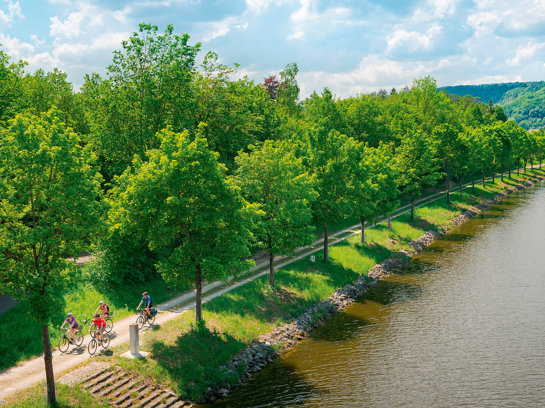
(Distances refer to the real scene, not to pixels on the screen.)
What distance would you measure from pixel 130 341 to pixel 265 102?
1457 inches

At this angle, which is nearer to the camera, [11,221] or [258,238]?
[11,221]

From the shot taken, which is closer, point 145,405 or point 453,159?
point 145,405

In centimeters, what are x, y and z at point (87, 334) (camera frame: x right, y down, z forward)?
(-1084, 764, 2643)

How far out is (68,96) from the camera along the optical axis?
51.1m

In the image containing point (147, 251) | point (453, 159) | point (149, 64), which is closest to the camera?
point (147, 251)

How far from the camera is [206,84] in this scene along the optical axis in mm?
44965

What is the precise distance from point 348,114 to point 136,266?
161 feet

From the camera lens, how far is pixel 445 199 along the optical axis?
75.2m

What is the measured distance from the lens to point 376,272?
43.4 m

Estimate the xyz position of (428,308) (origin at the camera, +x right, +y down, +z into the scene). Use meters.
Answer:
(12.45, 8.29, 34.60)

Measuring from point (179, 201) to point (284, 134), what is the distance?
35.5 metres

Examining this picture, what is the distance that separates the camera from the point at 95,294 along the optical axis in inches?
1207

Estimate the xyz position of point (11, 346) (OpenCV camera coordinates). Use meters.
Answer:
(-13.71, 7.52, 23.92)

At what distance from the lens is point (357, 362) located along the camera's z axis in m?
26.8

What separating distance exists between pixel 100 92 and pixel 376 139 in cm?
4451

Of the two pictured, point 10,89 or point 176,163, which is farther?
point 10,89

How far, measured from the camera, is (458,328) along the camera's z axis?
30602 millimetres

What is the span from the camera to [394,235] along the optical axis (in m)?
53.4

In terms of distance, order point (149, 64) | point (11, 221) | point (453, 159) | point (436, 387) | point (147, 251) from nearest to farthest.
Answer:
point (11, 221) < point (436, 387) < point (147, 251) < point (149, 64) < point (453, 159)

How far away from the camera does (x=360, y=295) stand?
38690mm

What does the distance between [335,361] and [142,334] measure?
38.3ft

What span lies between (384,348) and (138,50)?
3229 centimetres
